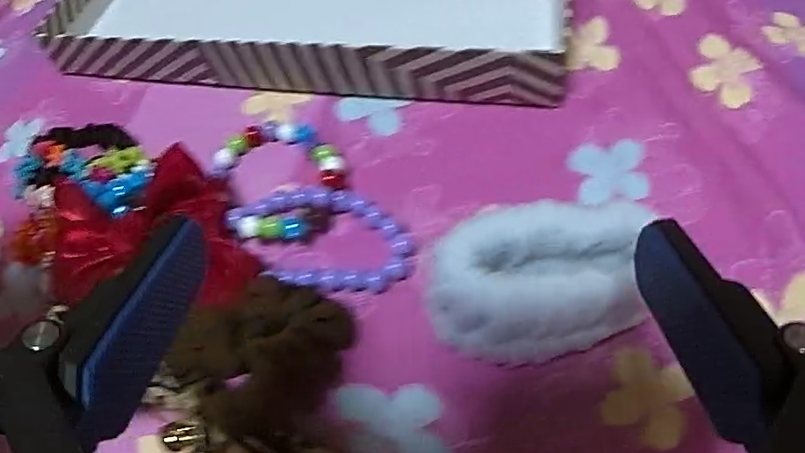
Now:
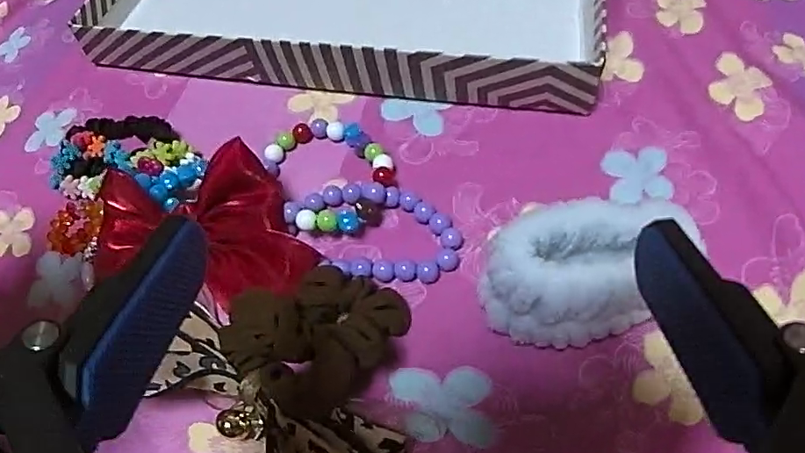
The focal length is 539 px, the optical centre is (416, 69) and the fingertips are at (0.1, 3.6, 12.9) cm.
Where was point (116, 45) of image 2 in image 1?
[78, 52]
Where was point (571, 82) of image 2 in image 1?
[534, 73]
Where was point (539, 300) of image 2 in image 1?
[487, 315]
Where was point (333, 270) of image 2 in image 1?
[271, 280]
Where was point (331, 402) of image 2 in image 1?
[270, 419]
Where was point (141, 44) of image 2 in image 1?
[101, 50]
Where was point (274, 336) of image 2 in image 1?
[212, 349]
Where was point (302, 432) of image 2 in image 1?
[236, 450]
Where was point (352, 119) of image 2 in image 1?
[306, 120]
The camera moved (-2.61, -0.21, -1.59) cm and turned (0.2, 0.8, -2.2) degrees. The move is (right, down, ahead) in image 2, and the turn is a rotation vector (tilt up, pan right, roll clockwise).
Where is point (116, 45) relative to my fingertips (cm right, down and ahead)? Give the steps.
In image 1: (78, 52)
Lens distortion: too large to triangulate
Depth ≈ 30.6 cm
Right of the camera ≈ -19.2 cm
Down from the camera ≈ -1.5 cm
Offset = (right, down, depth) - fingertips = (-19.2, -1.5, 30.6) - (0.1, 3.6, 12.9) = (-19.3, -5.1, 17.7) cm
Would the fingertips close on that exact spot? no
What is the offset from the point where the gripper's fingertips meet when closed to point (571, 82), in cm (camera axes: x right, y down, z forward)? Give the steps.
In image 1: (534, 73)
Lens distortion: too large to triangulate
Depth ≈ 24.8 cm
Right of the camera ≈ 7.4 cm
Down from the camera ≈ 0.6 cm
Offset = (right, down, depth) - fingertips = (7.4, 0.6, 24.8) - (0.1, 3.6, 12.9) = (7.3, -3.0, 11.9) cm
Would the fingertips close on that exact spot? no
